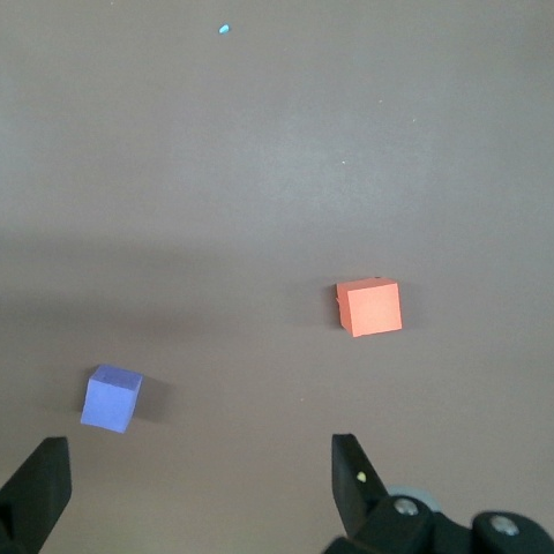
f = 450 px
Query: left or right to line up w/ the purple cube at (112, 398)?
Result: Left.
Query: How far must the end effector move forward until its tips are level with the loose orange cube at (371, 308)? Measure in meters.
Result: 0.378 m.
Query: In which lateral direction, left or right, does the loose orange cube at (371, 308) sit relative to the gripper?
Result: Right.
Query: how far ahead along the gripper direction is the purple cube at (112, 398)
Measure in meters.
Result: 0.392 m.
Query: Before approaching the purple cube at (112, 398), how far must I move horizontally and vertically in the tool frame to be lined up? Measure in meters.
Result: Left by 0.137 m / down by 0.139 m.
